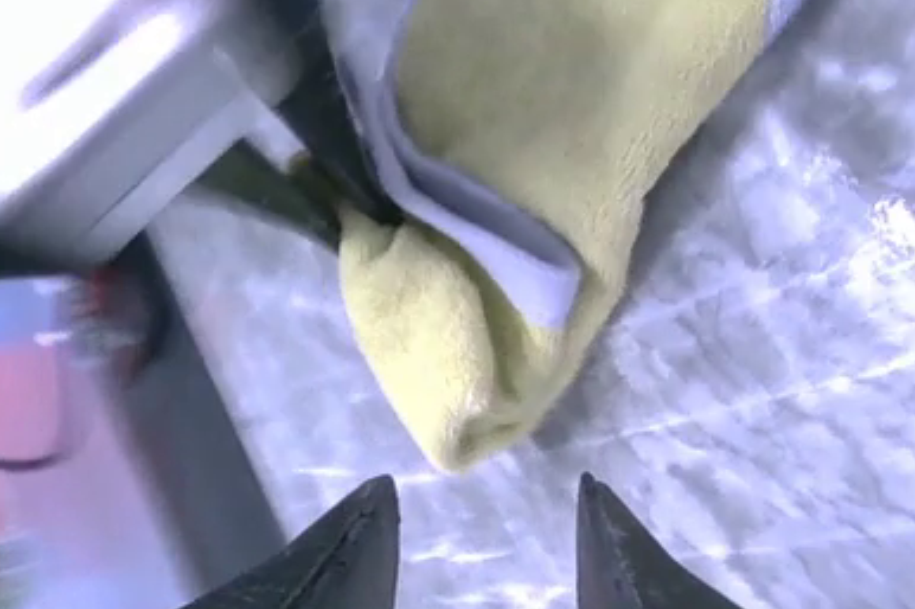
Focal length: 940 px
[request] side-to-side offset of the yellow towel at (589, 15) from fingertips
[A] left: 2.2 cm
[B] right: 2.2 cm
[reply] B
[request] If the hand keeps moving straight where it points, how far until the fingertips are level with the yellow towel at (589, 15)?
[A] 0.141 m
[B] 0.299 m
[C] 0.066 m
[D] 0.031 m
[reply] A
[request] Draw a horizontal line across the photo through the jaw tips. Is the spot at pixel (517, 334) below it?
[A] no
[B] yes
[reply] A
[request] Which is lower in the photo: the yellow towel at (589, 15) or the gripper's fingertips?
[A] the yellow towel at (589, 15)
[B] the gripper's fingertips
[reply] B
